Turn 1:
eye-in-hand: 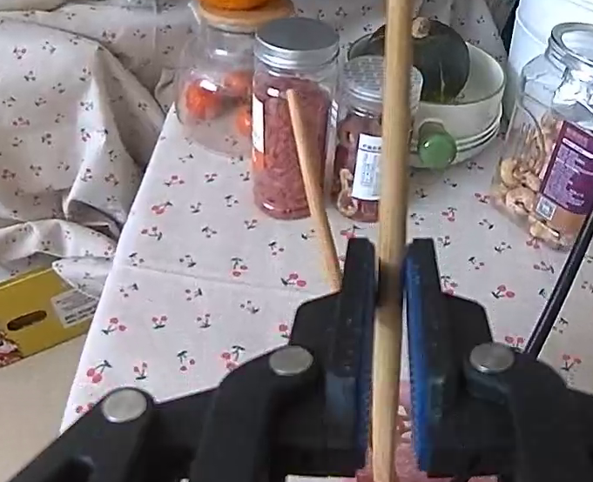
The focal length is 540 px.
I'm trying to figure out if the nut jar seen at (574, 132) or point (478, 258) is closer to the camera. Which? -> The nut jar seen at (574, 132), it seems.
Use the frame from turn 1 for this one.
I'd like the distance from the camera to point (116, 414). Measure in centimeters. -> Depth: 7.5 cm.
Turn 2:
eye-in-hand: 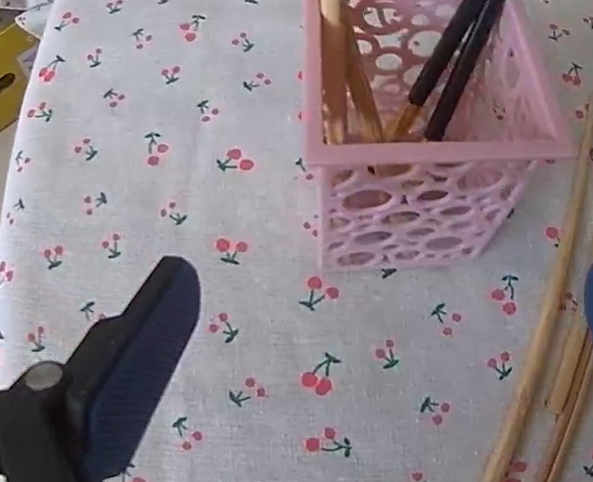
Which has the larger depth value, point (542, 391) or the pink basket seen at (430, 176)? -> It would be point (542, 391).
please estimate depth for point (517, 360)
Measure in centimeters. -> The camera is 21.1 cm from point (517, 360).
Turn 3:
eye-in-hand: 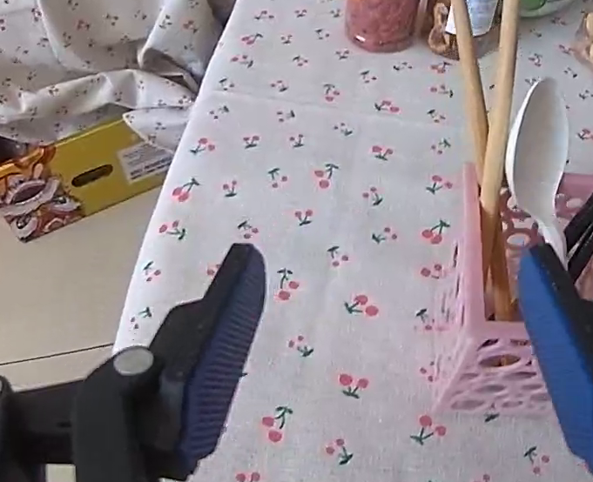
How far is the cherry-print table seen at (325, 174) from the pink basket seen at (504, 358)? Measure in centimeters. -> 17.4 cm or so.
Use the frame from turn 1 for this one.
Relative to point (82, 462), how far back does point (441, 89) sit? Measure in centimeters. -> 36.7 cm more distance.
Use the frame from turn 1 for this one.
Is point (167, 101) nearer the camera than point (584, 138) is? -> nope
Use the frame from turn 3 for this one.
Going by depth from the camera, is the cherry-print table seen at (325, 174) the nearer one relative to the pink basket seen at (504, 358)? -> nope
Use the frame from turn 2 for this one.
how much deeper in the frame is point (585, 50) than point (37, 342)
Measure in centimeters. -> I'd say 5.7 cm.
